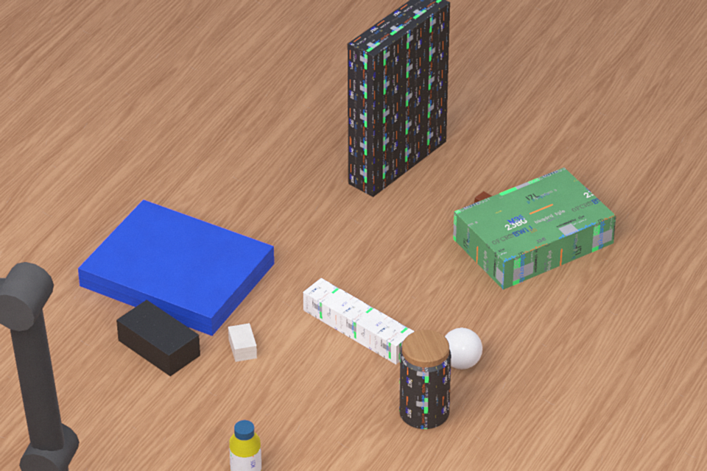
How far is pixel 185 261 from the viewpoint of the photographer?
3.979 m

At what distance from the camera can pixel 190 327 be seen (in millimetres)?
3916

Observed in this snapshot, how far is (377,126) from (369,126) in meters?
0.014

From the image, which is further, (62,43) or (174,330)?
(62,43)

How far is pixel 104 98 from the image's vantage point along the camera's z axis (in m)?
4.379

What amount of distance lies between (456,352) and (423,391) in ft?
0.465

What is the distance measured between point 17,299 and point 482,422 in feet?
2.760

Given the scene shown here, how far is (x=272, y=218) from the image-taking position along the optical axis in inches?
162.38

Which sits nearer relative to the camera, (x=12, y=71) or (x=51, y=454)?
(x=51, y=454)

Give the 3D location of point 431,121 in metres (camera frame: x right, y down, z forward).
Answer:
(0.135, -0.196, 4.210)

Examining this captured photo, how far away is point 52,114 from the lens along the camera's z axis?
4.343 m

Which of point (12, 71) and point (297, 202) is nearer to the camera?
point (297, 202)

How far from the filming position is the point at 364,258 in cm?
404.5

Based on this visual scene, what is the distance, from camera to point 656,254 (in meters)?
4.051

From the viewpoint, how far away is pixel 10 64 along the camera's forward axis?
4.457 m

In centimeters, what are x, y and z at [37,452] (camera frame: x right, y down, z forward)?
(-44.7, 30.7, 344.7)

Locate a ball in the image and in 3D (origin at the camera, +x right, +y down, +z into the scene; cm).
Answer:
(464, 348), at (17.2, 17.6, 380.0)

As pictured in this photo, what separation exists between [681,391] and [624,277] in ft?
0.901
